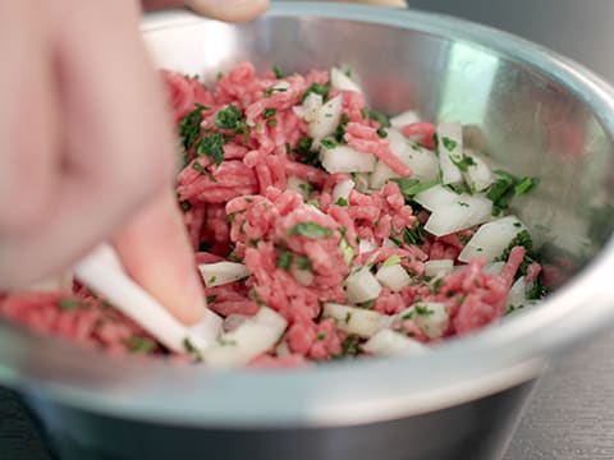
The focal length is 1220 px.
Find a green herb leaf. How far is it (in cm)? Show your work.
Pixel: (310, 230)
Endpoints: (288, 230), (331, 231)
Size in the image = √((331 - 288)² + (231 - 230)²) = 43 px
Real size ≈ 1.3 cm
Distance = focal length × real size / size in the image = 1220 × 1.3 / 43 = 36.9 cm
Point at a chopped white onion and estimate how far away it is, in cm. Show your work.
Pixel: (247, 340)
Endpoints: (206, 363), (284, 318)
Size in the image = √((284 - 206)² + (363 - 318)²) = 90 px
Real size ≈ 2.5 cm
Distance = focal length × real size / size in the image = 1220 × 2.5 / 90 = 33.9 cm
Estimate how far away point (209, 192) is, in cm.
40.6
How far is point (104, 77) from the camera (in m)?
0.270
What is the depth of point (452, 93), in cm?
44.2
